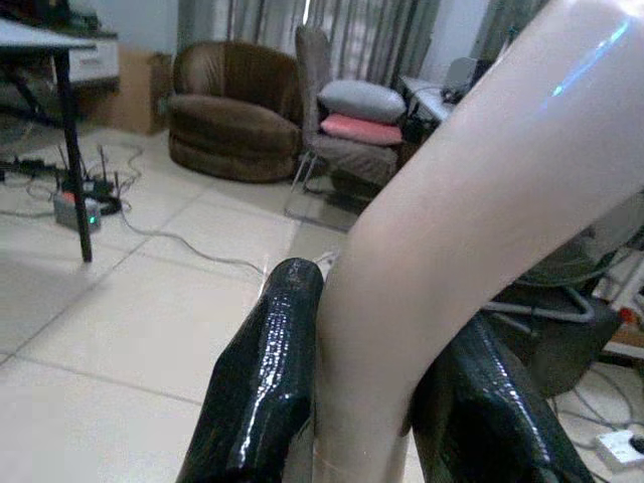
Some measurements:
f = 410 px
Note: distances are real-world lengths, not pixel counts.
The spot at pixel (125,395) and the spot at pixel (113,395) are 25 mm apart.
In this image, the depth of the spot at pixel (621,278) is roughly 1166 mm.
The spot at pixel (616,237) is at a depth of 916 mm.
